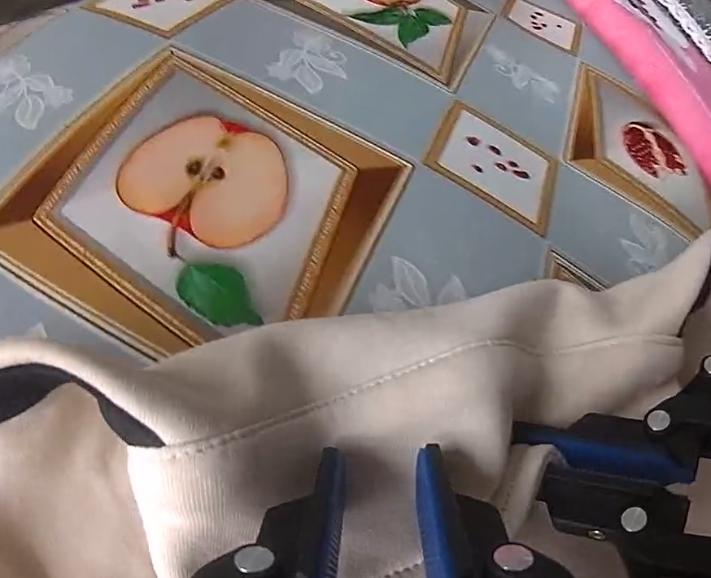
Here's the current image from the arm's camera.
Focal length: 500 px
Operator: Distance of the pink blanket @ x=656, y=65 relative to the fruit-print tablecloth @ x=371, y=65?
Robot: Around 31.6 centimeters.
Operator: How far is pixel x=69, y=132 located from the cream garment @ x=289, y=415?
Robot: Around 14.8 centimeters.
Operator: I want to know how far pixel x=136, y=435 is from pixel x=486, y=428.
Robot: Around 8.9 centimeters.
